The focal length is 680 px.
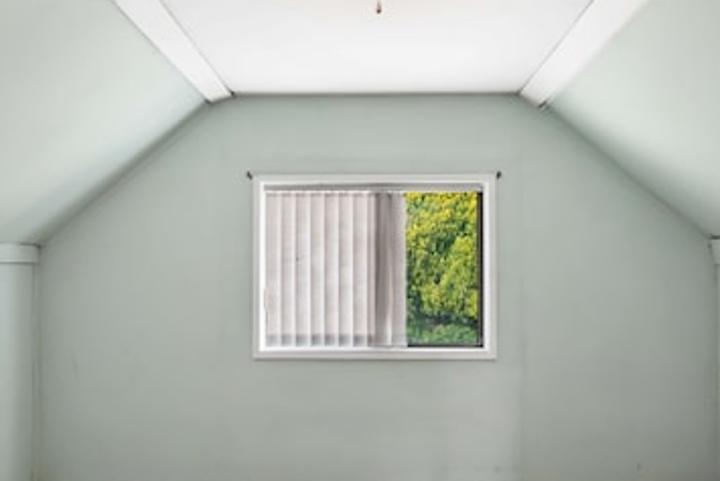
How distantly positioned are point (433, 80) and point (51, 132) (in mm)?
1712

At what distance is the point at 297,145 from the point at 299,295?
31.4 inches

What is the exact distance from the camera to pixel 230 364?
11.5 feet

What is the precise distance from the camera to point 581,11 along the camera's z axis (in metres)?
2.45

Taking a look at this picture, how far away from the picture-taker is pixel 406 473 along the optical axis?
3450 mm

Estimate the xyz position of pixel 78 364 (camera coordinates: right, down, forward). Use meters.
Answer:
(-1.47, 0.65, 3.51)

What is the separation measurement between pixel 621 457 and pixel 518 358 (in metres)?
0.73

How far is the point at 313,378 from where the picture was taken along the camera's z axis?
351 cm

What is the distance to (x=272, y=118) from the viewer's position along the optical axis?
11.8 ft

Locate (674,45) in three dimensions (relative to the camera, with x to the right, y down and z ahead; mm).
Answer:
(1059, -652, 2317)

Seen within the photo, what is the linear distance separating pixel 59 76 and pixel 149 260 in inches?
54.0

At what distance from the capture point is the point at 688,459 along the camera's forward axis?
339 centimetres

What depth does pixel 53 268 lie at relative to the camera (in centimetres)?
355

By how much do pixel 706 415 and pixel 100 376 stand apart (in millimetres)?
3132

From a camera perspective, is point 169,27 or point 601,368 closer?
point 169,27

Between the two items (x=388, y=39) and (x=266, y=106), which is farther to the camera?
(x=266, y=106)

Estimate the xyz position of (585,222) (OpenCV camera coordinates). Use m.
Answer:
(1.17, -0.09, 3.52)

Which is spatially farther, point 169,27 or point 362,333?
point 362,333

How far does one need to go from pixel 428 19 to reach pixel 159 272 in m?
1.93

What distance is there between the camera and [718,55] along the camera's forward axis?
2.19 meters

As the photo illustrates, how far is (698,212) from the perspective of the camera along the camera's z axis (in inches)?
130
